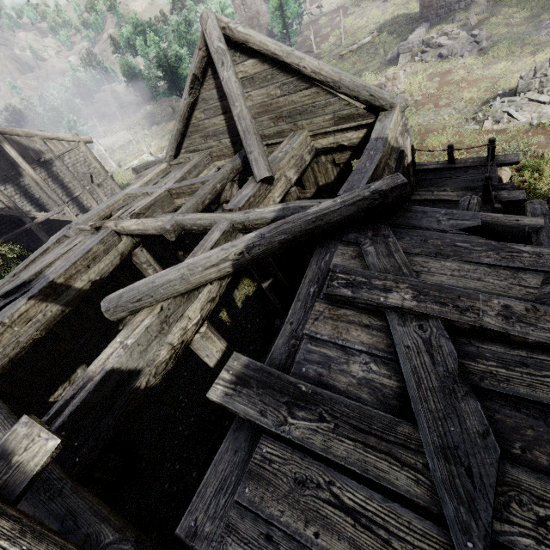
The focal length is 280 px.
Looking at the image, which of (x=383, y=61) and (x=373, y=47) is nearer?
(x=383, y=61)

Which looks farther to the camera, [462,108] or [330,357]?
[462,108]

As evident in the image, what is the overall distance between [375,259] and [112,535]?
360 centimetres

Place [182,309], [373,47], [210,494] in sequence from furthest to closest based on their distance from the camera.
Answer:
[373,47] → [182,309] → [210,494]

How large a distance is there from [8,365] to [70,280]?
2.07m

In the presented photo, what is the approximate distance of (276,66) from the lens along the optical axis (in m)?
7.33

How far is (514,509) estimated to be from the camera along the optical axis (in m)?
1.76

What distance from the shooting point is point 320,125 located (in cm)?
792

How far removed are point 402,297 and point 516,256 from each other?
4.98 feet

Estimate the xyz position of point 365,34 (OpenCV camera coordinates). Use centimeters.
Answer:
(1105, -2929, 3353)

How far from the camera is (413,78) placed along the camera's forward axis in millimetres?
18609

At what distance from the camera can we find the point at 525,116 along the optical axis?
42.1 feet

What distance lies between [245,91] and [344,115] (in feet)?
9.99

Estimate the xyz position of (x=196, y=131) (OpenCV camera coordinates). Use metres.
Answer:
(-2.83, -5.15, 9.89)

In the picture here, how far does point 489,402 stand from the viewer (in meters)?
2.22

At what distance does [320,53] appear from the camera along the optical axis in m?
41.8

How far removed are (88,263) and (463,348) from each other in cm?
788

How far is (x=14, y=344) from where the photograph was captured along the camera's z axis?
5.80 m

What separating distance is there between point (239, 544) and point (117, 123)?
98756 millimetres

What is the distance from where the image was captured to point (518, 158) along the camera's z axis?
29.1 feet

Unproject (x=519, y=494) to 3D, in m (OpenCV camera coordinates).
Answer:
(1.60, 1.44, 1.80)

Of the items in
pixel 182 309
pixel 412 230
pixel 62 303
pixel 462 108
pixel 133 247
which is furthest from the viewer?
pixel 462 108

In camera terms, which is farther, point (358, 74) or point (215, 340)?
point (358, 74)
